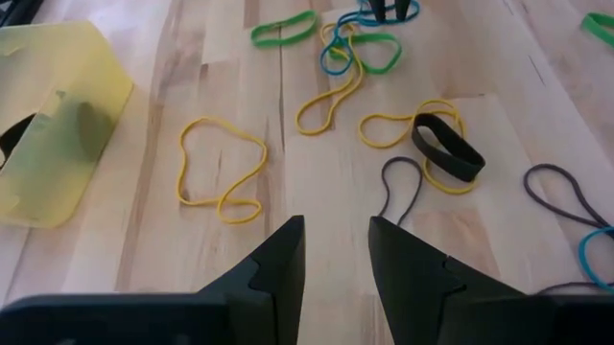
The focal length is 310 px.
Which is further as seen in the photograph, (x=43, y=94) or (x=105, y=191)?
(x=43, y=94)

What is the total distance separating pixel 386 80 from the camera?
0.886ft

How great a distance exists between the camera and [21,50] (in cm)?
31.0

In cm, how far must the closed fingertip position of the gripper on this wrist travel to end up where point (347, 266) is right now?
10.3

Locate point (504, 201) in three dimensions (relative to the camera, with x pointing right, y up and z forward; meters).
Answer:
(0.129, -0.017, 0.204)

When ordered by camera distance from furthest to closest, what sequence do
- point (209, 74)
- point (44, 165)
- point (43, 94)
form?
point (43, 94)
point (209, 74)
point (44, 165)

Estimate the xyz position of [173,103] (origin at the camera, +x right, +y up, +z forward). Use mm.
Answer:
(-134, 71, 304)

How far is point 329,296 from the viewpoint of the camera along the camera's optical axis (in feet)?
0.646

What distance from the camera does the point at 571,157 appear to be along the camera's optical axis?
210mm

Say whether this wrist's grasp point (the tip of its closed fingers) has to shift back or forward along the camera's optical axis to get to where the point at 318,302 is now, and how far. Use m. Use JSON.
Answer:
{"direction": "forward", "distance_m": 0.087}

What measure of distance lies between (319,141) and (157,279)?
0.523 ft

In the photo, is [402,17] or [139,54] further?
[139,54]

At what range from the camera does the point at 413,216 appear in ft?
0.692

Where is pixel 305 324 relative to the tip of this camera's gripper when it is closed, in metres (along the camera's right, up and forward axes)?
(-0.013, -0.073, 0.082)

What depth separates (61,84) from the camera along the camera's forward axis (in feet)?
0.826

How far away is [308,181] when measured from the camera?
0.238 metres

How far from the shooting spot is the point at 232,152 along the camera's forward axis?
264mm

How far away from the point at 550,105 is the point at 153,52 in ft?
1.267

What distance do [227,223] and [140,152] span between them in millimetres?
120

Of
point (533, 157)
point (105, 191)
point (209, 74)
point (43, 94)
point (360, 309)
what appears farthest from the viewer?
point (43, 94)

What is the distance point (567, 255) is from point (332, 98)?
0.197 metres

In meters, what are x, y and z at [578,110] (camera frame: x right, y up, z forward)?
(0.196, 0.047, 0.224)

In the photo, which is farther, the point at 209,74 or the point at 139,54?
the point at 139,54

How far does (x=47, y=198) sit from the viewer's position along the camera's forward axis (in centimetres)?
24.2

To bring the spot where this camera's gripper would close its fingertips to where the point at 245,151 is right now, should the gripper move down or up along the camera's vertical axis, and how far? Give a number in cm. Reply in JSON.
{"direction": "up", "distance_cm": 3.9}

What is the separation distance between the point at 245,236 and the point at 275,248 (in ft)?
0.506

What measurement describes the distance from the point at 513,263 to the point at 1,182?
0.338 metres
